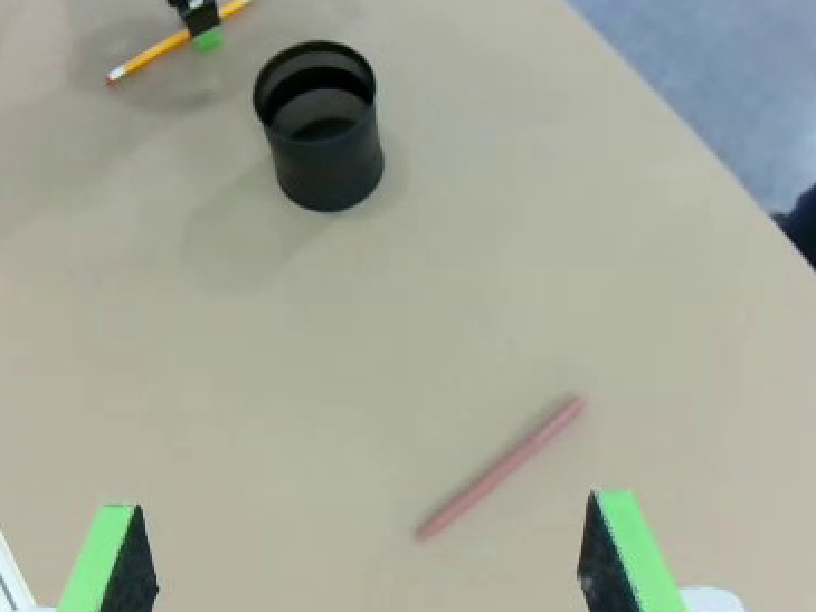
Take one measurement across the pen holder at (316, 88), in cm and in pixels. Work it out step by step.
True span ≈ 12.2 cm
Opposite edges: (308, 42), (327, 211)
Apparent span = √((327 - 308)² + (211 - 42)²) = 170 px
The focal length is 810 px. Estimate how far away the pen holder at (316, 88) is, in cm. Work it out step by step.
Depth = focal length · true span / apparent span = 810 · 12.2 / 170 = 58.1 cm
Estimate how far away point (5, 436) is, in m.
0.554
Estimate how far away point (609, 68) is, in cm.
62.3
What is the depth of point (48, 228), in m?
0.614
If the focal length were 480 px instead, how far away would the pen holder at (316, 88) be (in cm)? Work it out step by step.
Depth = focal length · true span / apparent span = 480 · 12.2 / 170 = 34.4 cm
